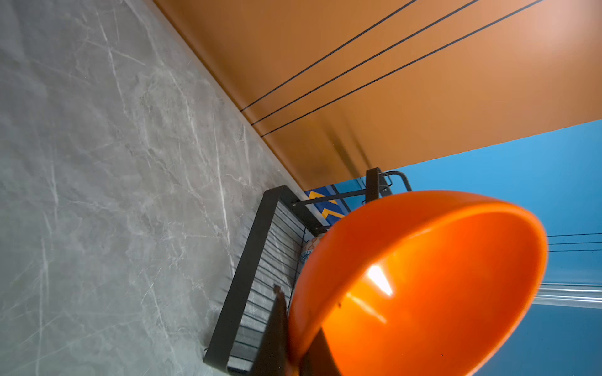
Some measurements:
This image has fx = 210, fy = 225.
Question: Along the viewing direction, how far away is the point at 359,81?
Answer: Depth: 14.6 inches.

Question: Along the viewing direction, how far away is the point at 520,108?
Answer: Depth: 13.3 inches.

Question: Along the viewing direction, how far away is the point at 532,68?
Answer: Depth: 11.7 inches.

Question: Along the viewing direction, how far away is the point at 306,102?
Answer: Depth: 16.8 inches.

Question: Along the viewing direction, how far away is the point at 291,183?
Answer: Depth: 22.0 inches.

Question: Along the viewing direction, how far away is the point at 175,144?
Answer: Depth: 12.9 inches.

